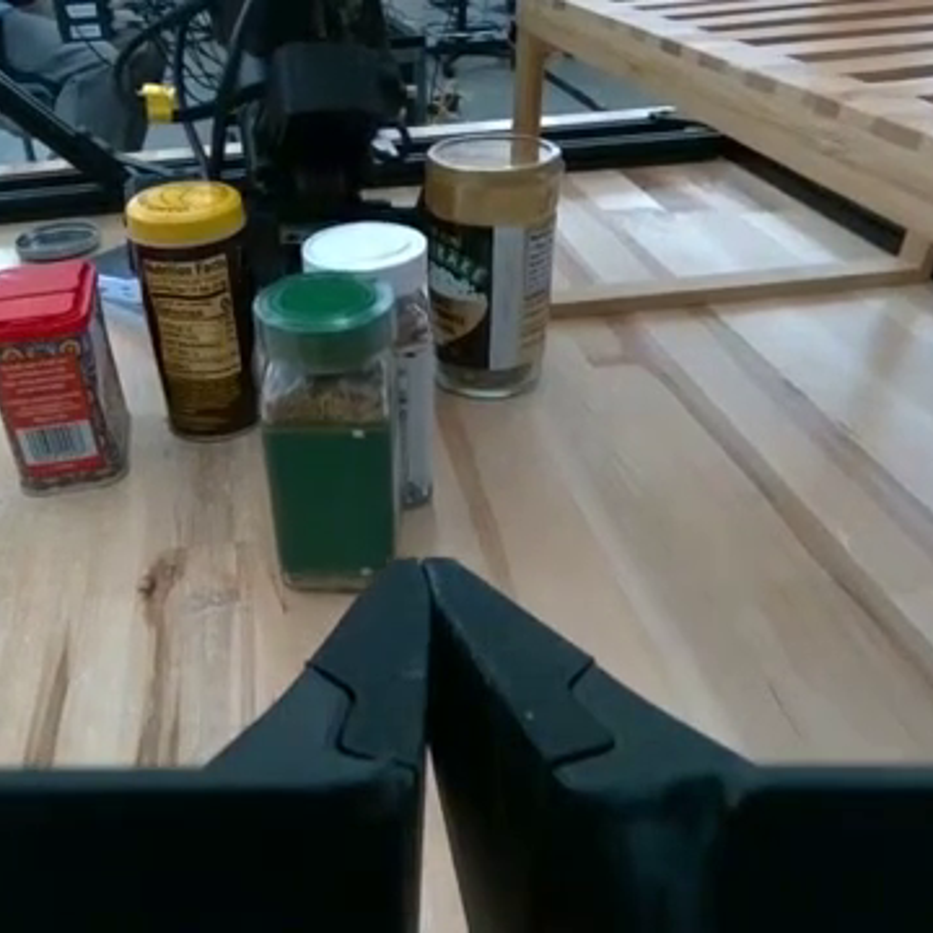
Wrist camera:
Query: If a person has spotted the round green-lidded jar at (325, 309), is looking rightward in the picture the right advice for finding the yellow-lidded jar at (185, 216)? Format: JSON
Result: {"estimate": "no"}
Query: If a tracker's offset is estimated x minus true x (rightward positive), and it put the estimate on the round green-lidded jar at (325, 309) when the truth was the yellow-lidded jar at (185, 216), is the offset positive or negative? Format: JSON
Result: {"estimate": "positive"}
